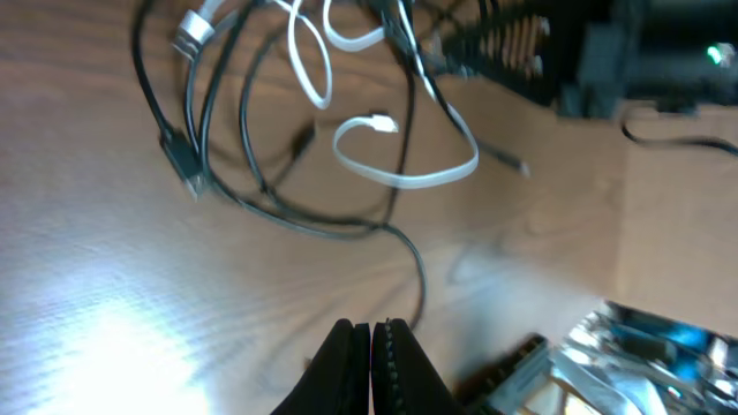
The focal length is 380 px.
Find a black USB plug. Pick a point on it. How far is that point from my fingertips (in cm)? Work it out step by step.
Where the fingertips would meet: at (367, 340), depth ≈ 9.5 cm
Black USB plug: at (175, 144), depth ≈ 23.5 cm
Ahead = object depth − fingertip depth = 23.5 − 9.5 = 14.0 cm
Right of the fingertips ≈ -12.3 cm
Down from the fingertips ≈ -7.4 cm
Distance = √(ahead² + right² + down²) = √(14.0² + (-12.3)² + (-7.4)²) = 20.1 cm
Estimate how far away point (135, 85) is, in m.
0.218
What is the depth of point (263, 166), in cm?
27.6
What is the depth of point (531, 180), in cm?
52.8
